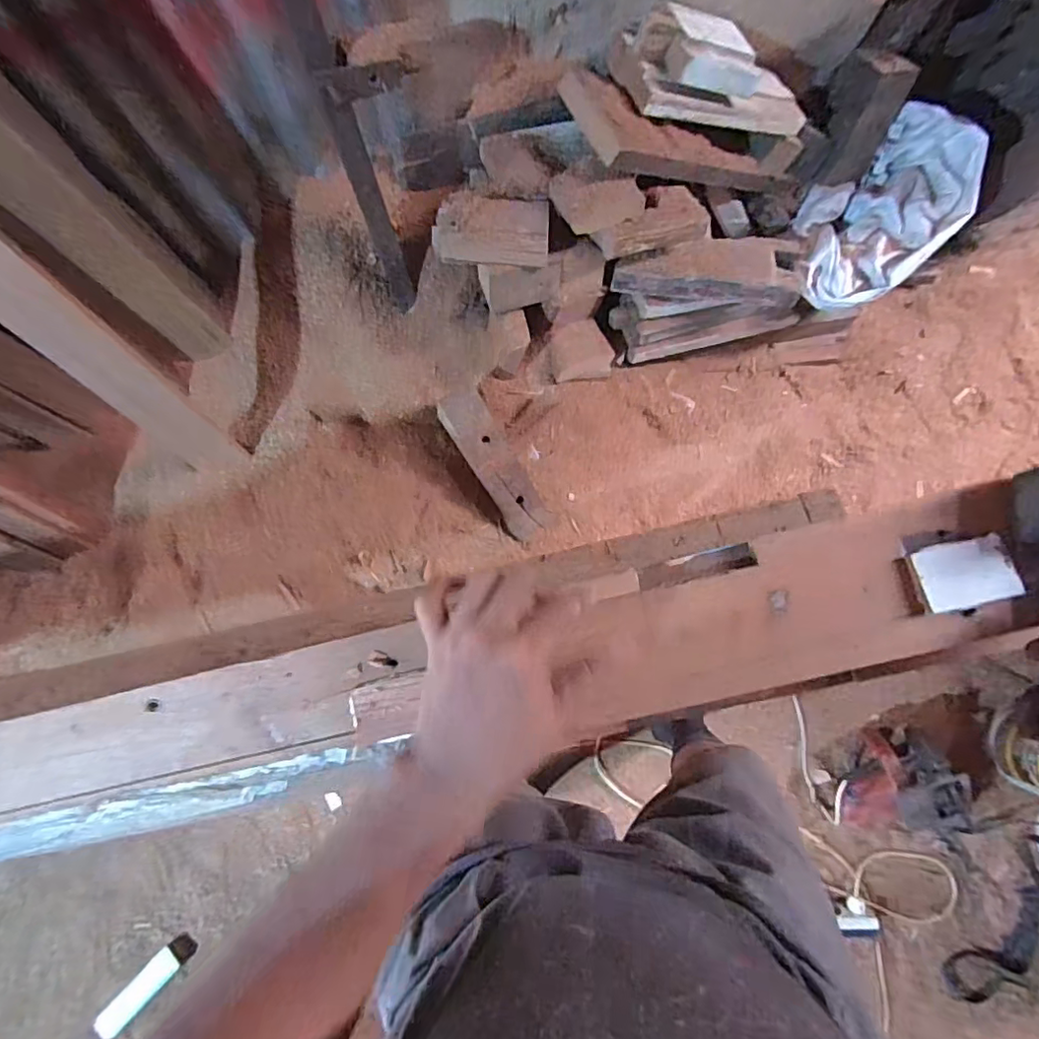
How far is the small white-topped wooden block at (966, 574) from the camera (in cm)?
38.1
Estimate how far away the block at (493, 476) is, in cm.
107.5
